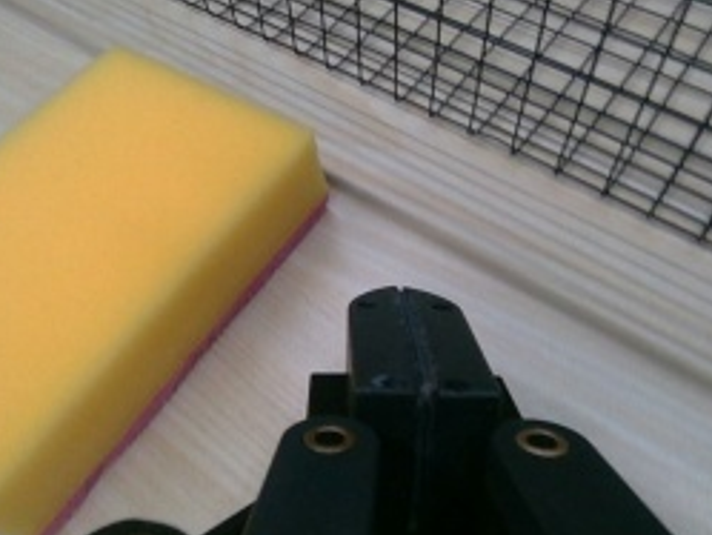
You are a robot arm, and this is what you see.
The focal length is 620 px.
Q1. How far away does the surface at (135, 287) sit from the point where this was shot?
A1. 0.131 m

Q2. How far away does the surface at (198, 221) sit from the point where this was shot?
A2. 0.139 m

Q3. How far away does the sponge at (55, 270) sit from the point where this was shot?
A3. 0.135 m

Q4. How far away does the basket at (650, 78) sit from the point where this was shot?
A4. 0.193 m

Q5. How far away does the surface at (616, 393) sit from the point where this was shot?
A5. 0.141 m

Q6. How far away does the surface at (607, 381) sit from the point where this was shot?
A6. 0.143 m

